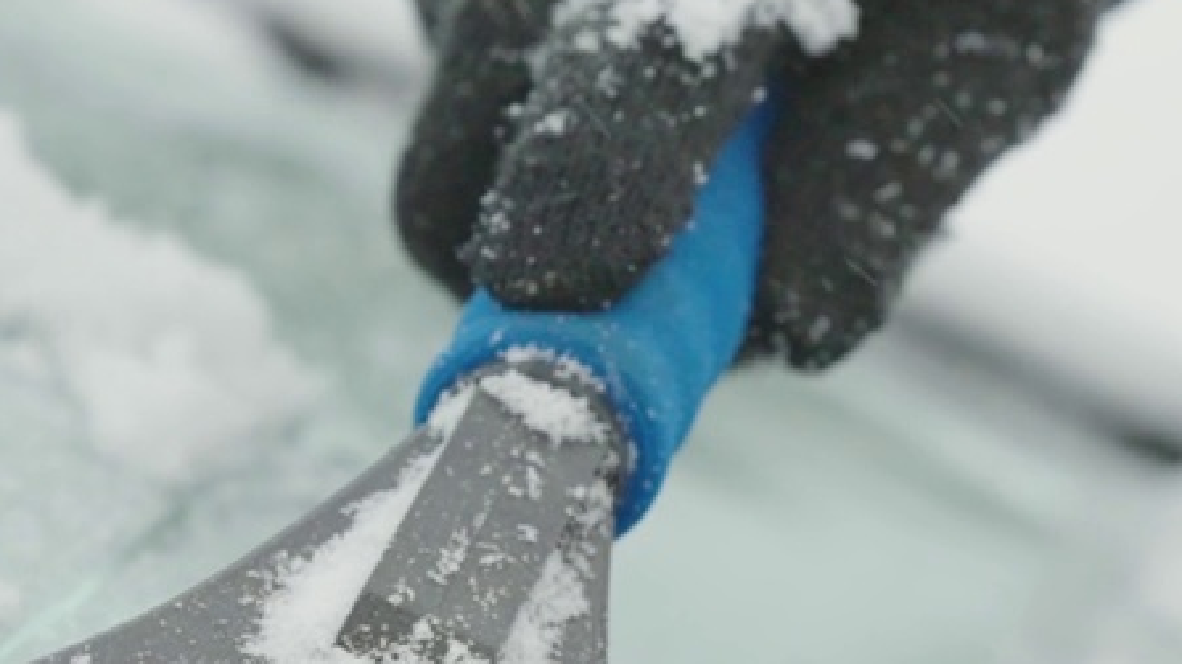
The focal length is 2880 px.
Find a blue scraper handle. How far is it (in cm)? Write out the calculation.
Pixel: (646, 324)
Edges: (424, 419), (773, 120)
Size in pixels = sqrt((773 - 424)^2 + (419 - 120)^2) = 460 px
Real size: about 6.7 cm
Depth = focal length * real size / size in pixels = 2880 * 6.7 / 460 = 41.9 cm
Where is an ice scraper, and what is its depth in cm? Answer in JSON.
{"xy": [464, 591], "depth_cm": 37.2}
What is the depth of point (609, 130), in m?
0.42
